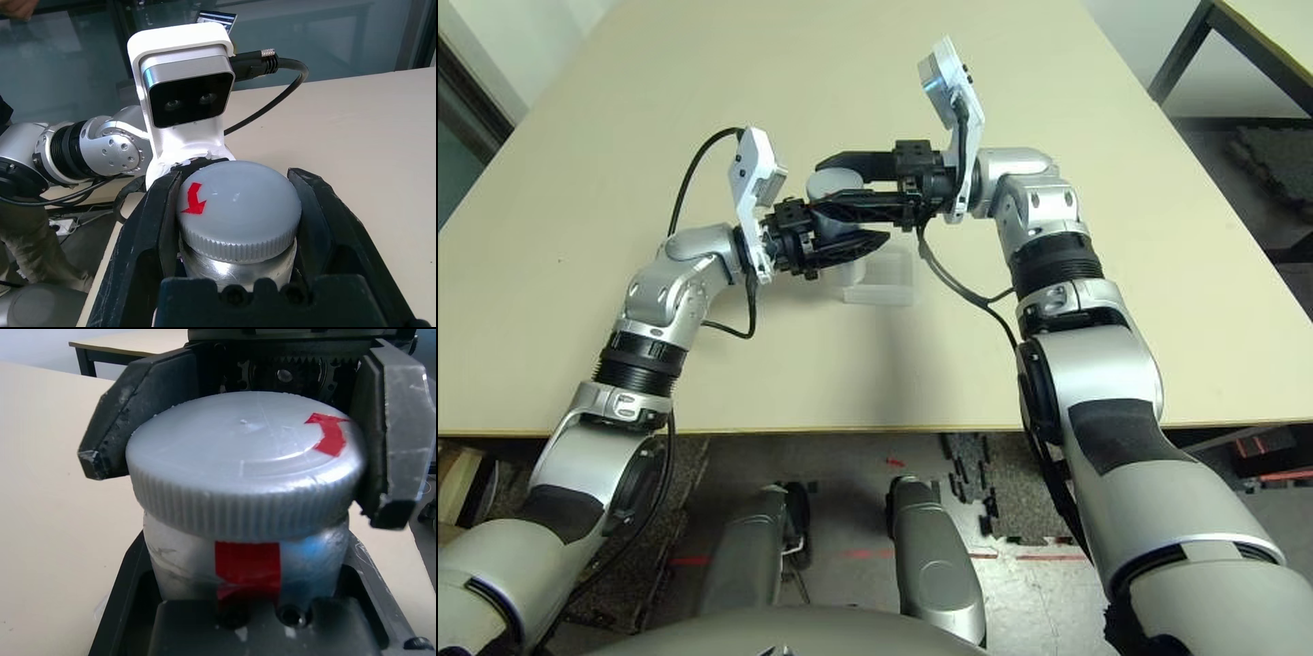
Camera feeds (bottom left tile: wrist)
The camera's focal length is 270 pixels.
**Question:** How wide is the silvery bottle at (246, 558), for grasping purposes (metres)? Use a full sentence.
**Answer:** For the silvery bottle at (246, 558), the width is 0.053 metres.

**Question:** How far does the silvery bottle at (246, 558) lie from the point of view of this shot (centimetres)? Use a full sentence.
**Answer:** Measured from the camera, the silvery bottle at (246, 558) is 6.3 centimetres away.

